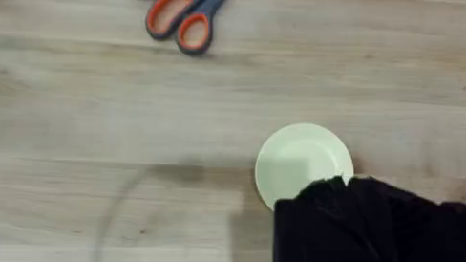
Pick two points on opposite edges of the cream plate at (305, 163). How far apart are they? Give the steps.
Real size ≈ 11.4 cm
Edge pixels: (254, 178), (344, 143)
Size in the image = sqrt((344 - 254)^2 + (178 - 143)^2) = 97 px
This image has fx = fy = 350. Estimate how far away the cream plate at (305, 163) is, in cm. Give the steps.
Distance = focal length * real size / size in the image = 350 * 11.4 / 97 = 41.1 cm
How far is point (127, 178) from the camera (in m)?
0.384
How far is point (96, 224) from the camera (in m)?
0.376
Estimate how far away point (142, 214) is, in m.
0.382
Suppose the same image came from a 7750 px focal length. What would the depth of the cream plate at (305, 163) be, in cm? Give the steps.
Distance = focal length * real size / size in the image = 7750 * 11.4 / 97 = 910.8 cm
